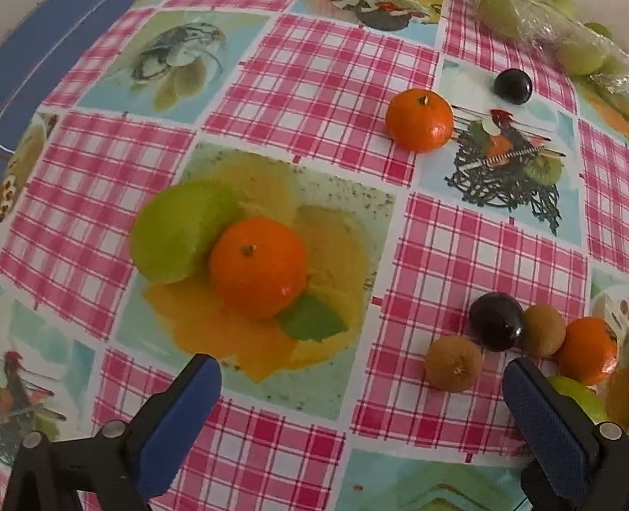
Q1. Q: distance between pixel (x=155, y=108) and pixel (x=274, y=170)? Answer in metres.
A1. About 0.098 metres, straight-line.

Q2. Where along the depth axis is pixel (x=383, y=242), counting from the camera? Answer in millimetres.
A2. 163 millimetres, roughly.

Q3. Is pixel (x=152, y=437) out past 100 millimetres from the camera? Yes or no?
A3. no

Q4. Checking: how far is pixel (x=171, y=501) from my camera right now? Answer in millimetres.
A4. Depth: 122 millimetres.

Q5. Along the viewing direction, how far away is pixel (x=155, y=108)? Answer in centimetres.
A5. Looks like 18.7 centimetres.

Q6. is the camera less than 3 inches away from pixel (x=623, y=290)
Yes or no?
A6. no

